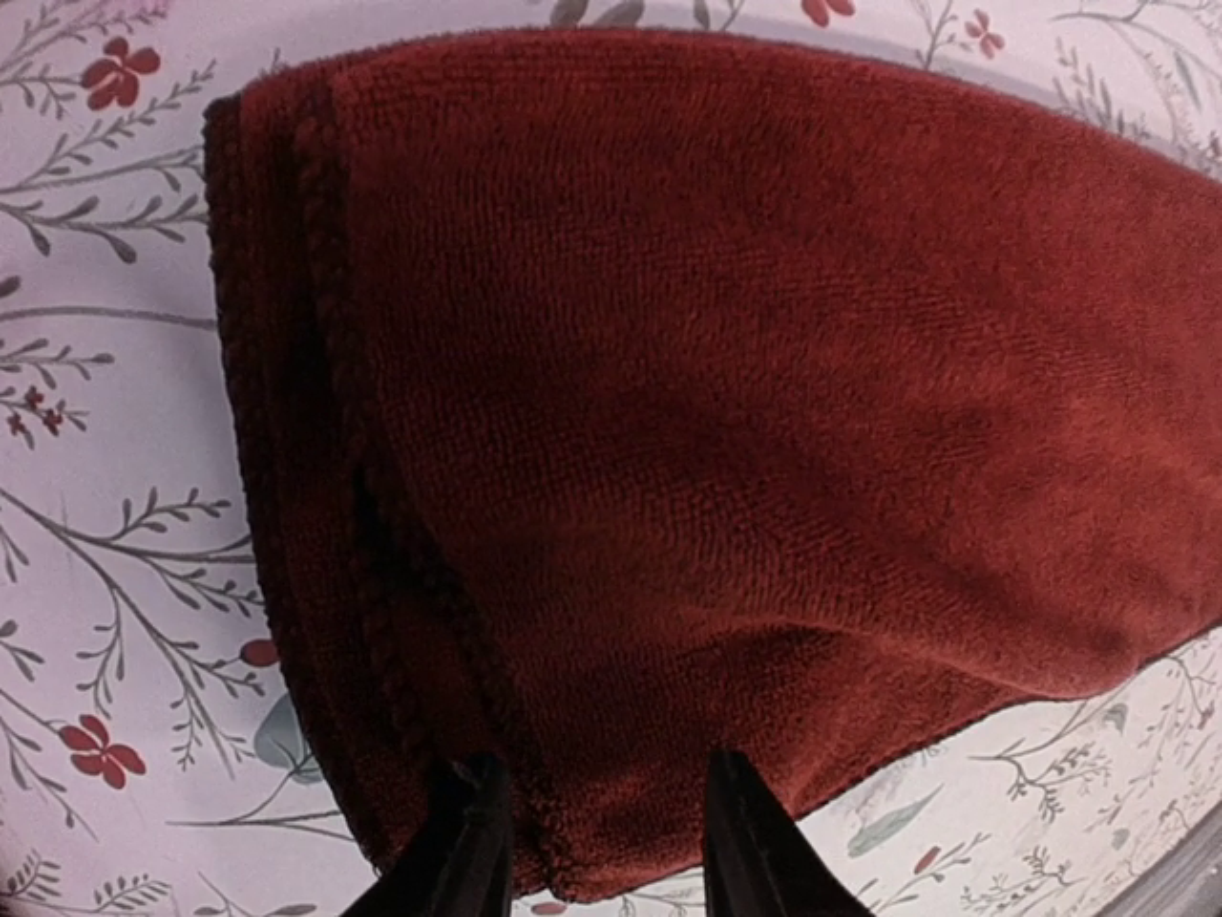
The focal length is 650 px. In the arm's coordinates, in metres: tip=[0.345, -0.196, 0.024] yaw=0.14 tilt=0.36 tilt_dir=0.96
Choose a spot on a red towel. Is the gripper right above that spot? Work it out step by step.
Red towel: pixel (707, 392)
Spot straight below the gripper: (604, 771)
Offset right in the picture ≈ 0.016 m
Offset up in the picture ≈ 0.059 m
Picture right, in the arm's axes = (cos(yaw), sin(yaw)) = (cos(0.14), sin(0.14)) = (0.990, 0.140)
Picture up, in the arm's axes = (-sin(yaw), cos(yaw)) = (-0.140, 0.990)
Move = offset right * picture right + offset up * picture up = 0.016 * (0.990, 0.140) + 0.059 * (-0.140, 0.990) = (0.008, 0.061) m
Target = tip + move = (0.345, -0.196) + (0.008, 0.061) = (0.353, -0.135) m
Distance to move = sqrt(0.008^2 + 0.061^2) = 0.062 m
Lined up (within 0.02 m)? 0.062 >= 0.02, so no
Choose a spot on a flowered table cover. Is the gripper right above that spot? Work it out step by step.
Flowered table cover: pixel (163, 791)
Spot straight below the gripper: (604, 771)
Offset right in the picture ≈ -0.087 m
Offset up in the picture ≈ -0.017 m
Picture right, in the arm's axes = (cos(yaw), sin(yaw)) = (cos(0.14), sin(0.14)) = (0.990, 0.140)
Picture up, in the arm's axes = (-sin(yaw), cos(yaw)) = (-0.140, 0.990)
Move = offset right * picture right + offset up * picture up = -0.087 * (0.990, 0.140) + (-0.017) * (-0.140, 0.990) = (-0.084, -0.029) m
Target = tip + move = (0.345, -0.196) + (-0.084, -0.029) = (0.261, -0.225) m
Distance to move = sqrt((-0.084)^2 + (-0.029)^2) = 0.089 m
Lined up (within 0.02 m)? 0.089 >= 0.02, so no
